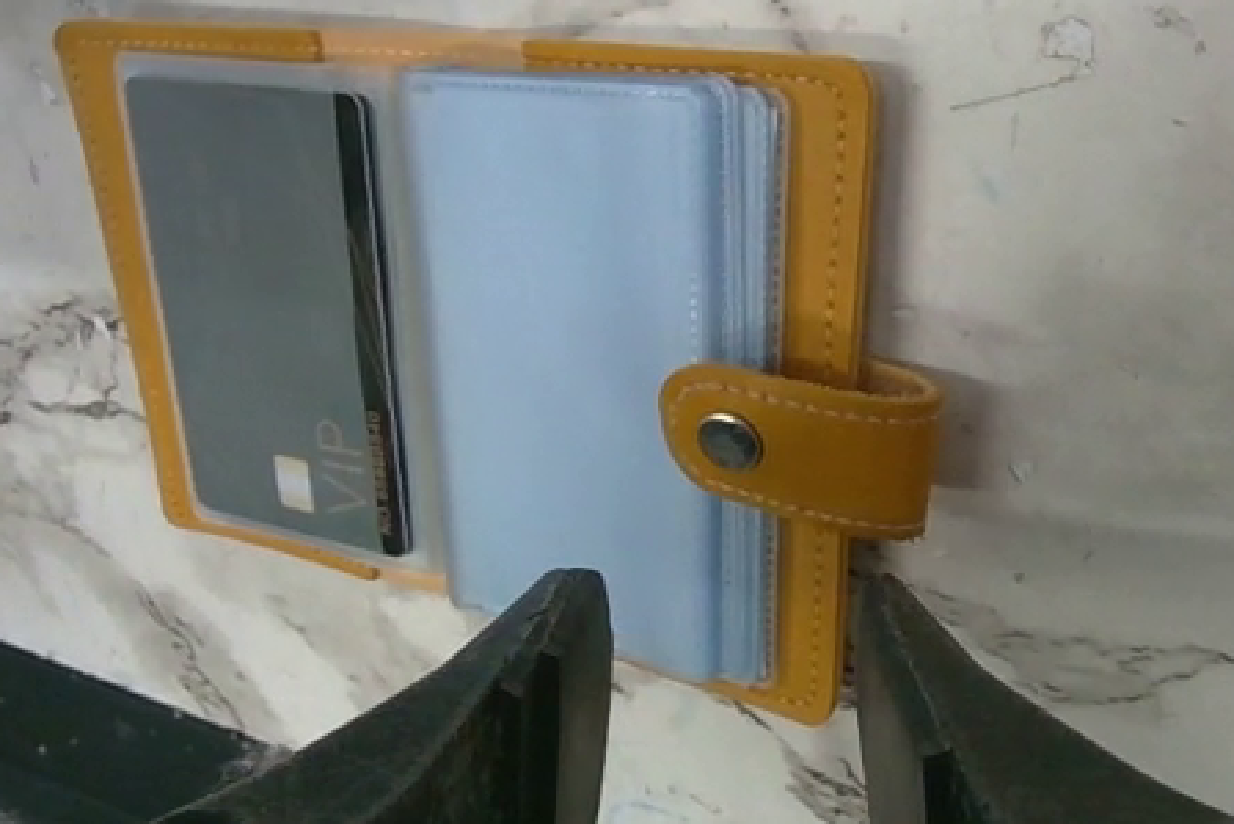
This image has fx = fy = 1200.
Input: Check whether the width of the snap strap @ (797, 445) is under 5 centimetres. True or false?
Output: true
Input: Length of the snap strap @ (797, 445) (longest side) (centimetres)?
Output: approx. 3.8 centimetres
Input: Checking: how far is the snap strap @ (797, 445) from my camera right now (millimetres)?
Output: approx. 163 millimetres
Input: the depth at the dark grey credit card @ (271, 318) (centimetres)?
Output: approx. 21.7 centimetres
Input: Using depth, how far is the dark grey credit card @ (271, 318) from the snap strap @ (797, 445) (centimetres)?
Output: approx. 11.1 centimetres
